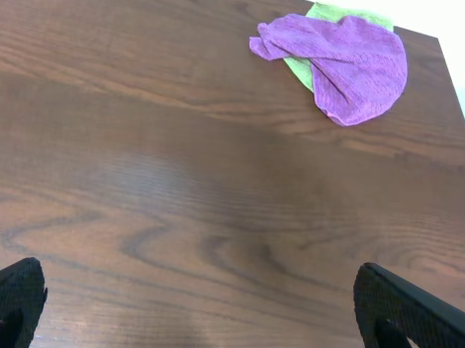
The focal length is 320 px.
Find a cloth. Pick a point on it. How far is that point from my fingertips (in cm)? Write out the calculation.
Where the fingertips would meet: at (195, 286), depth ≈ 9.5 cm
Cloth: at (355, 52), depth ≈ 54.9 cm
Ahead = object depth - fingertip depth = 54.9 - 9.5 = 45.4 cm
Right of the fingertips ≈ 27.5 cm
Down from the fingertips ≈ -23.4 cm
Distance = √(ahead² + right² + down²) = √(45.4² + 27.5² + (-23.4)²) = 58.0 cm
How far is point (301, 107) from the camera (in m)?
0.53
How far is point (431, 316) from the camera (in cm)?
6.5
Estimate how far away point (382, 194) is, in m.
0.49
